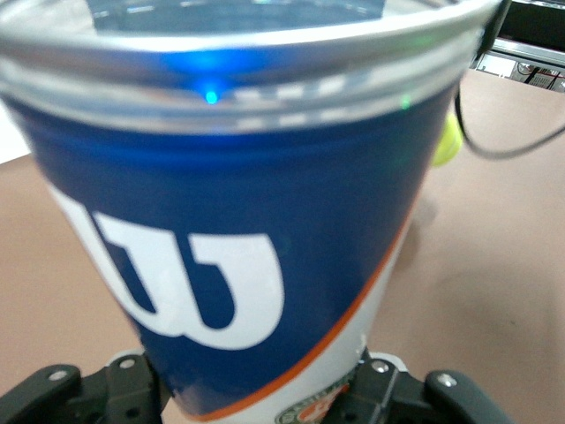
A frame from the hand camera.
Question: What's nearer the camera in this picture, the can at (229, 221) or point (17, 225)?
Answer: the can at (229, 221)

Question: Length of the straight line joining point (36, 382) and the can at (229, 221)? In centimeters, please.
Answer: roughly 9.3cm

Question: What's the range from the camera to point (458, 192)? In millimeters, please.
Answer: roughly 474mm

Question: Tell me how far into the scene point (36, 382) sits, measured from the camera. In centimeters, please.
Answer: roughly 10.1cm

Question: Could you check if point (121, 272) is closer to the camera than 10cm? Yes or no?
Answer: yes

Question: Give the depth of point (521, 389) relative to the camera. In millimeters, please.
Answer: roughly 263mm

